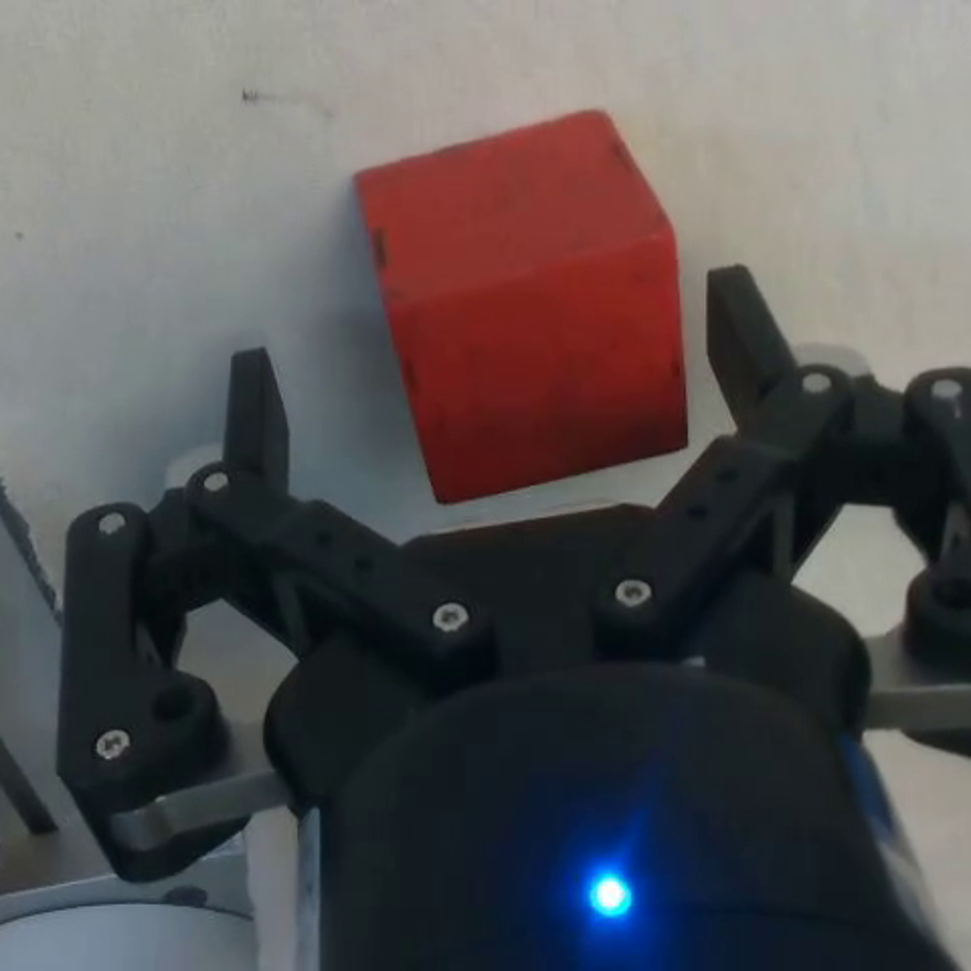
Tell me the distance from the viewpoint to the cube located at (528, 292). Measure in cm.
Along the camera's viewing axis, the cube located at (528, 292) is 20.5cm out.

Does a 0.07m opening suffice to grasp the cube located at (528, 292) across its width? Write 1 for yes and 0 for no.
1

